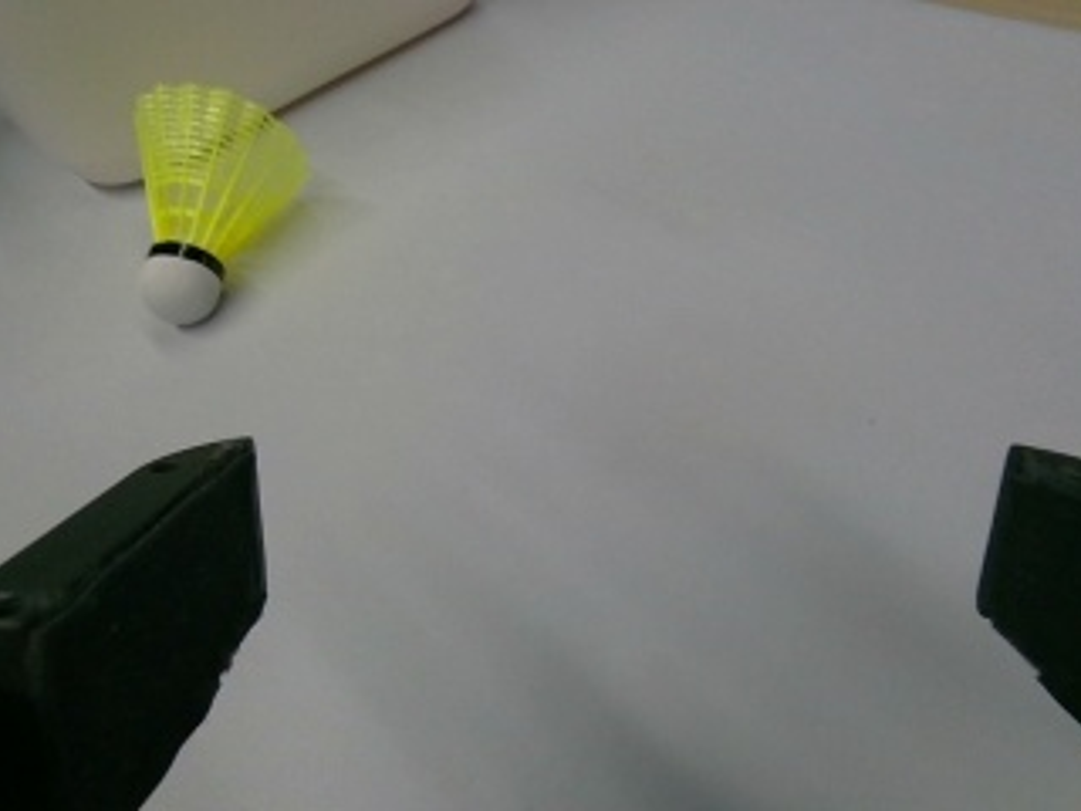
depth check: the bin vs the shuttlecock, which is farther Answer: Probably the bin.
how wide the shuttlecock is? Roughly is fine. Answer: About 5 cm, judging by the image.
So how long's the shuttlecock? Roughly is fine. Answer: Around 7 cm, longest side.
